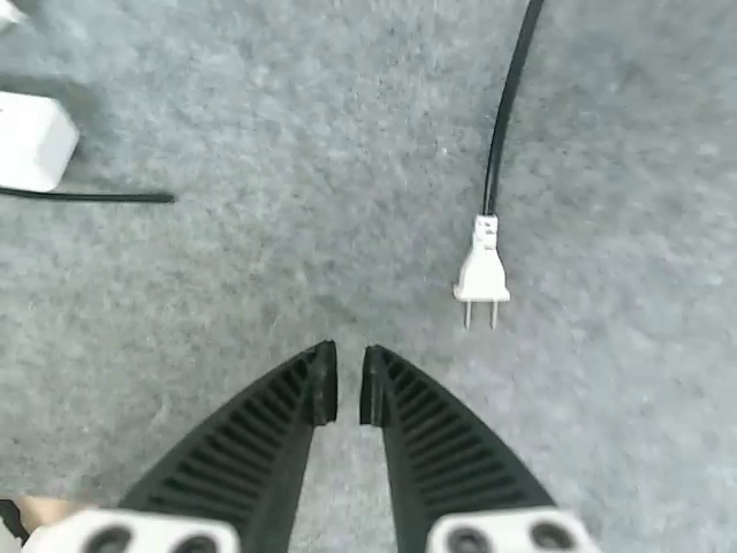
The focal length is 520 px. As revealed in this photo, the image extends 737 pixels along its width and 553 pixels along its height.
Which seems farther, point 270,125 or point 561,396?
point 561,396

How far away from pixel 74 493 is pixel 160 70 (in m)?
0.209

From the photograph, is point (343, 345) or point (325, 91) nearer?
point (325, 91)

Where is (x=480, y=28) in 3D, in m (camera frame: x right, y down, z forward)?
(0.041, -0.102, 0.213)

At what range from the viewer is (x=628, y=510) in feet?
1.004

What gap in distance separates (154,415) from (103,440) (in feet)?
0.094

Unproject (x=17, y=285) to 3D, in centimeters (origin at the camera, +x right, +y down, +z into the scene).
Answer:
(-15.7, 0.4, 22.6)

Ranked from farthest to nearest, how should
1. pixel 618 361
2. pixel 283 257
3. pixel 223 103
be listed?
pixel 618 361
pixel 283 257
pixel 223 103

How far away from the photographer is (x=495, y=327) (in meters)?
0.259

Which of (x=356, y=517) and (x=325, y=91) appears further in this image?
(x=356, y=517)

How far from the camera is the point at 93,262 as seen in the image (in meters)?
0.226

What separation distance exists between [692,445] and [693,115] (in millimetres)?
182

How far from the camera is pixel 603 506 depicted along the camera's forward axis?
30.3 centimetres

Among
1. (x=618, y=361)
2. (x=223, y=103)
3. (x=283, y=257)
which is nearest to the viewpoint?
(x=223, y=103)

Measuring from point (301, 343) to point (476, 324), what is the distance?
8.6 cm

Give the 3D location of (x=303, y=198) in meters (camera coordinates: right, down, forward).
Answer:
(-0.033, -0.034, 0.227)

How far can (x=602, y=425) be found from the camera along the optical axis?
0.285 meters

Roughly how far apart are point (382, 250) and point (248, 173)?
0.223 feet

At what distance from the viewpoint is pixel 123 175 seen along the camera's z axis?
217mm

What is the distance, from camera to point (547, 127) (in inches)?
9.02

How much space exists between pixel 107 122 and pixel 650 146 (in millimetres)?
234

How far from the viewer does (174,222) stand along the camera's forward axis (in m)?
0.225

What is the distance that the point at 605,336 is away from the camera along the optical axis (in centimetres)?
26.7
